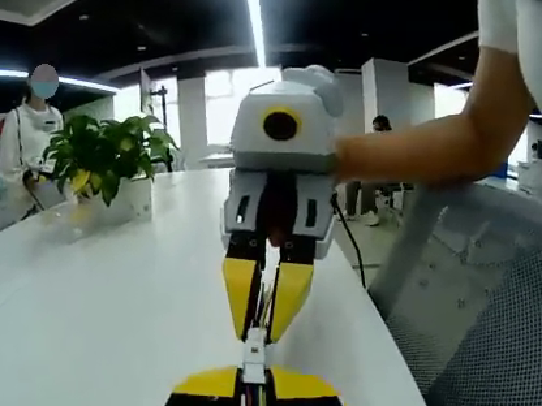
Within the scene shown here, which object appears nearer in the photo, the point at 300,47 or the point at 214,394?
the point at 214,394

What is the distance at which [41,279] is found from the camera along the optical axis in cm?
36.3

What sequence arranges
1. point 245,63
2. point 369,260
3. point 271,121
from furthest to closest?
1. point 245,63
2. point 369,260
3. point 271,121

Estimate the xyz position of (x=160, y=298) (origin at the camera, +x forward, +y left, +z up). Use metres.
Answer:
(0.327, 0.146, -0.124)

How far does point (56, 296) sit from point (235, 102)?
17.925ft

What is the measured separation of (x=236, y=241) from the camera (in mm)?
178

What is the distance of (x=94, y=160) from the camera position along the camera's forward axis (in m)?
0.582

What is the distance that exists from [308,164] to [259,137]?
4.3 cm

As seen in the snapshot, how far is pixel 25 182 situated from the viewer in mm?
962

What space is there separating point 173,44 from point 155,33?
1.947 ft

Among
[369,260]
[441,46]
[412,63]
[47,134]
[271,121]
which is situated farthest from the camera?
[412,63]

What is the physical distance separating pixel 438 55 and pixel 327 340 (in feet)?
17.333

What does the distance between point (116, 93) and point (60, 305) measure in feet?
20.678

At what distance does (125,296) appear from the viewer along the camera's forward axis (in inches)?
12.92

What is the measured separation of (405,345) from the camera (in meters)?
0.247

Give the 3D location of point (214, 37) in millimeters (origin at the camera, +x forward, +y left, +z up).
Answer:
(3987, 900, 2851)

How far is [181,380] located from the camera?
0.194 m

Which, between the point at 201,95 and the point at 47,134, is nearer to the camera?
the point at 47,134

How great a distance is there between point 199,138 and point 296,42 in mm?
2687

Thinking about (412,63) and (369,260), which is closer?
(369,260)

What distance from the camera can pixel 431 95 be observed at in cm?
471.2

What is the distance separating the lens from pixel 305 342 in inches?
9.71

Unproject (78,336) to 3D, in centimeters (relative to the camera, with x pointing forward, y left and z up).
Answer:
(23.4, 22.5, -14.8)
